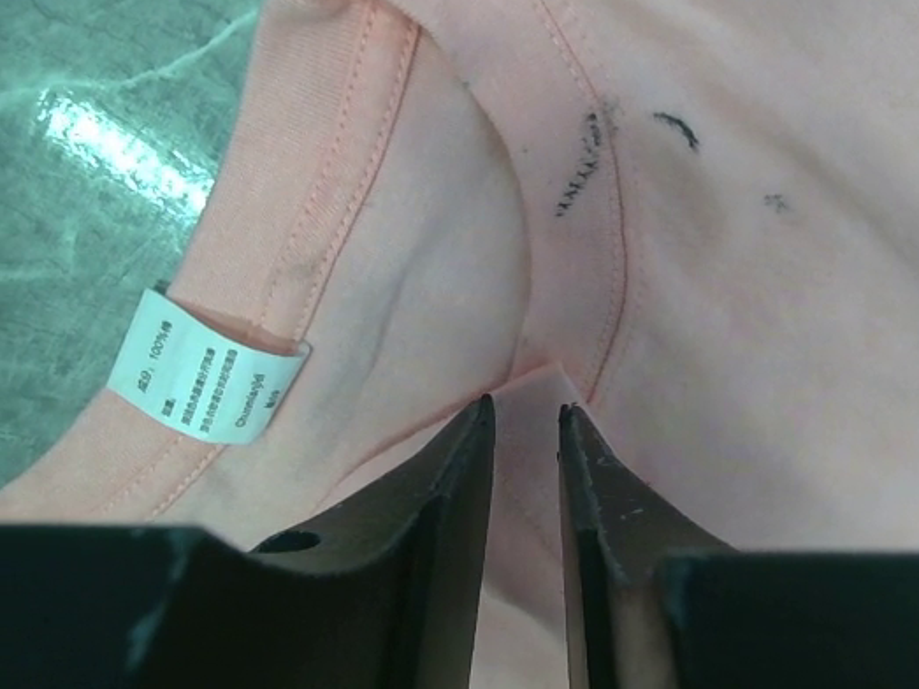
L/R of the white care tag at (204,371) w.r.t. gripper: Left.
end effector approach offset of the collar at (556,122): 3.8 centimeters.
the collar at (556,122) side-to-side offset from the jaws: Right 0.6 centimeters.
